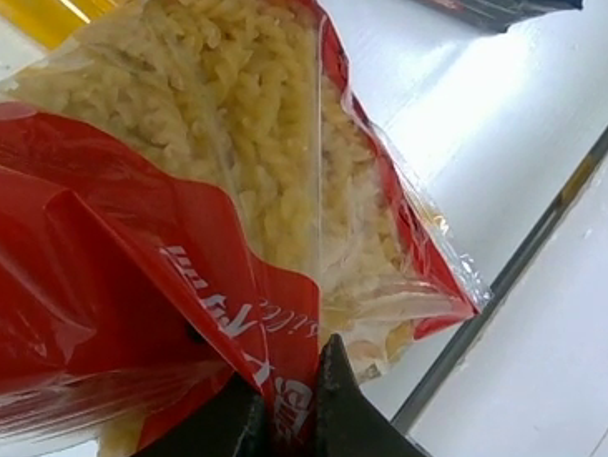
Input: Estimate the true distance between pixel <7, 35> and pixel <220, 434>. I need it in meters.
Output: Approx. 0.283 m
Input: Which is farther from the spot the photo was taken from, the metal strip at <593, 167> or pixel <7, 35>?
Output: The metal strip at <593, 167>
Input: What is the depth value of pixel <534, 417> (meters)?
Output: Approx. 0.447 m
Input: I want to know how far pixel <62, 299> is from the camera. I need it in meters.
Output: Approx. 0.119 m
